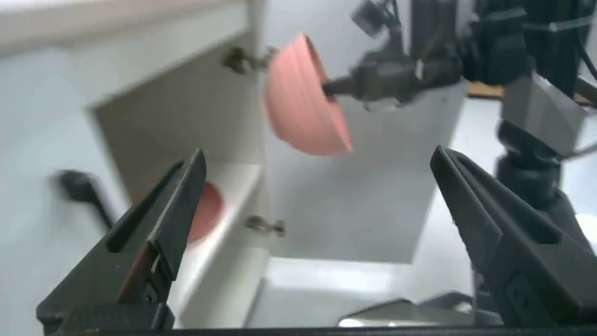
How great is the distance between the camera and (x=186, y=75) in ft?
1.760

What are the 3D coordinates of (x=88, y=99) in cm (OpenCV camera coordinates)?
(-12.2, -4.2, 17.6)

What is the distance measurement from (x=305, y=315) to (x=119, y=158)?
1.900 ft

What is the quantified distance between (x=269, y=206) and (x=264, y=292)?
0.941ft

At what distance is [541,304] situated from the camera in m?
0.070

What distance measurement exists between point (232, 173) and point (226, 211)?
0.363 ft

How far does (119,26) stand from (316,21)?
325 millimetres

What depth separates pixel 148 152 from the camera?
0.674 metres

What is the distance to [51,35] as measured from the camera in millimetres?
133

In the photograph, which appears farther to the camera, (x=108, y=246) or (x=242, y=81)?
(x=242, y=81)

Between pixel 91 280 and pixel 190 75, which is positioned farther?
pixel 190 75

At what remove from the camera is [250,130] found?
0.569 metres

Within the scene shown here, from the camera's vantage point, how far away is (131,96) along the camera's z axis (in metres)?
0.607

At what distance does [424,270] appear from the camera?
0.919m

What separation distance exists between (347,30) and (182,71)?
293 millimetres

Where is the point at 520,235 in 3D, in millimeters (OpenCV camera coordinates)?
(58, 17, 78)

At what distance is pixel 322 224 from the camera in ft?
2.244

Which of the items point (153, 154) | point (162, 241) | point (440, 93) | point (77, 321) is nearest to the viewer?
point (77, 321)

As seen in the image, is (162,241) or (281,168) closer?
(162,241)

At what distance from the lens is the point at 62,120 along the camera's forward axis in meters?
0.158

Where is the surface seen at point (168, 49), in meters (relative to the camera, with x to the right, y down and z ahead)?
(-0.103, -0.098, 0.241)

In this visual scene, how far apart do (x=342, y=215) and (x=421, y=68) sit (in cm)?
39.1

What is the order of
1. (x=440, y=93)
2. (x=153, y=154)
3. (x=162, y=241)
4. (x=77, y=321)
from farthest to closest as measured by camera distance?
(x=153, y=154), (x=440, y=93), (x=162, y=241), (x=77, y=321)
